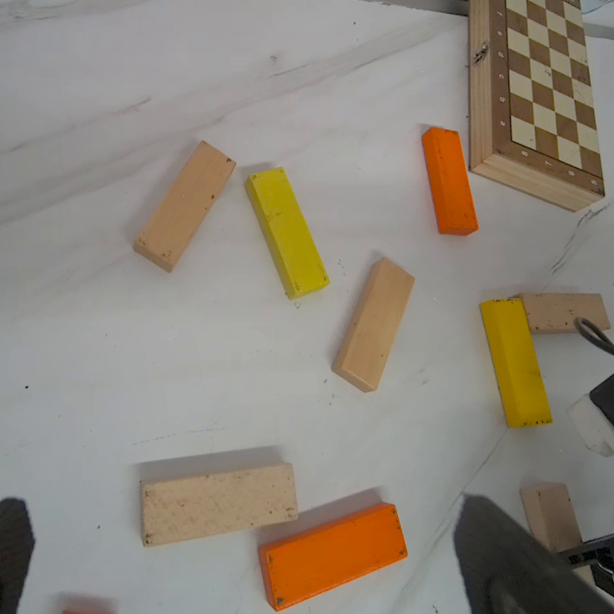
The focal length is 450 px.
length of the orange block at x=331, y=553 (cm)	8.9
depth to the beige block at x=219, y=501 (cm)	25.1
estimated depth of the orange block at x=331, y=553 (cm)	25.9
